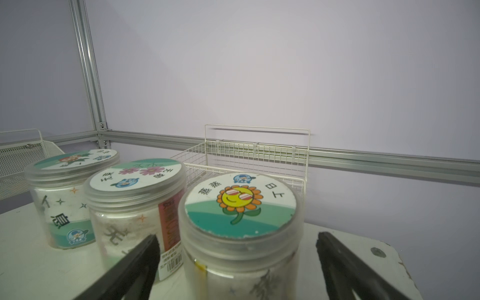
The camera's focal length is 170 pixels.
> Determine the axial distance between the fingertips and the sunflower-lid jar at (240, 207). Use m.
Approx. 0.014 metres
